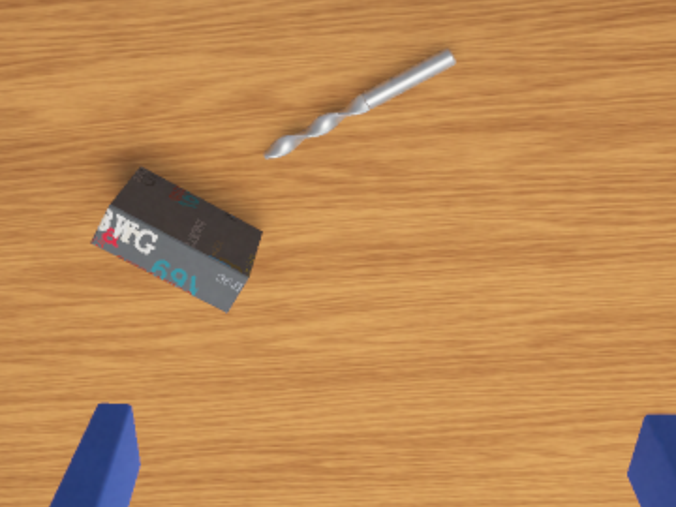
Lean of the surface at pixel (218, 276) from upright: 89°
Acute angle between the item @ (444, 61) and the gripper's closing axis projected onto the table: 31°
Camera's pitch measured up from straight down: 27°
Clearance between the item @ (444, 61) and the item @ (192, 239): 4 centimeters
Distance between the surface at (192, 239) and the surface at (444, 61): 15 centimeters
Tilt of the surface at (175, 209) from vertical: 0°
